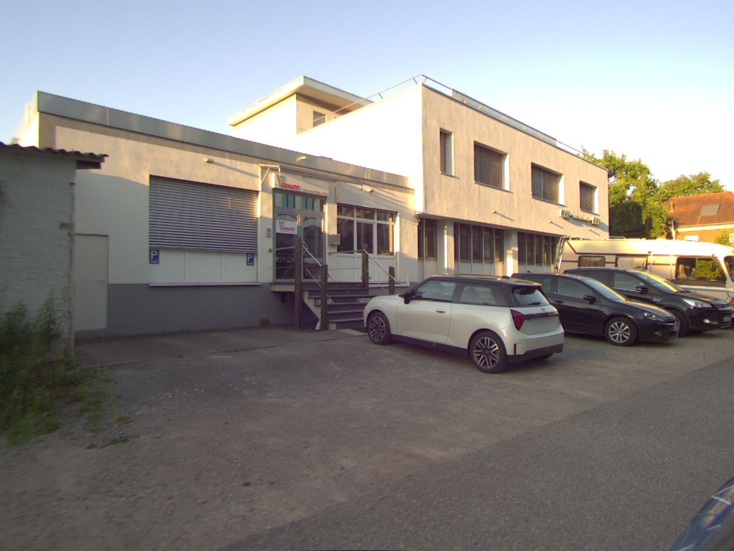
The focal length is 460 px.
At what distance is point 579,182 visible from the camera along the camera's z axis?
2728 centimetres

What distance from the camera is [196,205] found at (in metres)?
11.6

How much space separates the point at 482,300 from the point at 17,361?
6.57 meters

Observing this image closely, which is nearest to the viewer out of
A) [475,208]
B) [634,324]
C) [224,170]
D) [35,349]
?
[35,349]

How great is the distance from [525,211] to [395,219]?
8.98 m

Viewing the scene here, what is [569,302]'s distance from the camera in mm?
10869

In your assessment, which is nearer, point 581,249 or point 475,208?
point 581,249

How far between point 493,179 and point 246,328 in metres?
14.5

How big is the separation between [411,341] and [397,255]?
8246mm

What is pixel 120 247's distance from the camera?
1021 cm

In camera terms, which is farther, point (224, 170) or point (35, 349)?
point (224, 170)

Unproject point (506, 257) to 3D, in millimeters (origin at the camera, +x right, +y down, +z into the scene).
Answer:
(6973, -870, 22907)

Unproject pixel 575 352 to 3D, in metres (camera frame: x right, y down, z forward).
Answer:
(3.95, 1.40, 8.72)

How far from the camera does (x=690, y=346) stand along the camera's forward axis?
969 cm

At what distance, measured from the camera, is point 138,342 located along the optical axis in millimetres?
8861

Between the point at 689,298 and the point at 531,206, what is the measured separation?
483 inches

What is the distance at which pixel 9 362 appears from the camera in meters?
5.36

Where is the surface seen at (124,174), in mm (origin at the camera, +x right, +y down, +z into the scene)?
(-5556, -2219, 10298)

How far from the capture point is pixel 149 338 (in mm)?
9353

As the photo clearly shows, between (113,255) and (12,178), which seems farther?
(113,255)

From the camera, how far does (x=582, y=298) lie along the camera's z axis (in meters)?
10.6

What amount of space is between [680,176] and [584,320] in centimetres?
6196

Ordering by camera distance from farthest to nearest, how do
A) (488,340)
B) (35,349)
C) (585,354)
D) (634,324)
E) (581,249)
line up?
(581,249) > (634,324) > (585,354) > (488,340) > (35,349)
